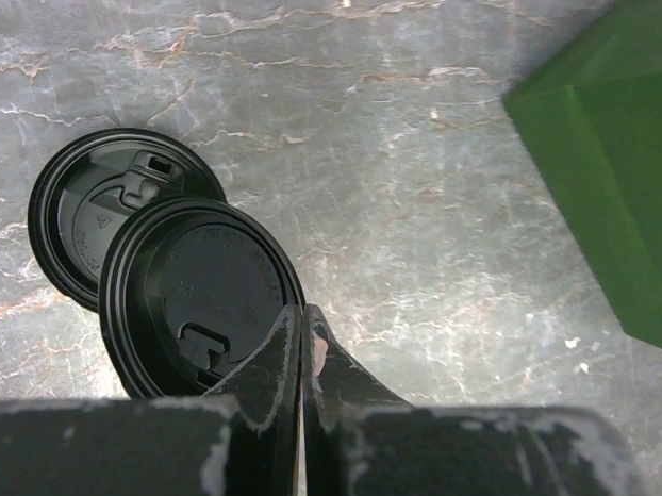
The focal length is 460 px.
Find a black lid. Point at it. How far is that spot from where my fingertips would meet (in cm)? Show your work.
Where the fingertips would meet: pixel (301, 314), depth ≈ 14.9 cm
Black lid: pixel (122, 167), depth ≈ 22.5 cm
Forward = object depth − fingertip depth = 22.5 − 14.9 = 7.6 cm
Right of the fingertips ≈ -8.9 cm
Down from the fingertips ≈ -6.2 cm
Total distance = √(forward² + right² + down²) = √(7.6² + (-8.9)² + (-6.2)²) = 13.2 cm
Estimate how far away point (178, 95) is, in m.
0.235
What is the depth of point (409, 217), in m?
0.281
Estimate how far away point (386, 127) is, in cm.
26.7
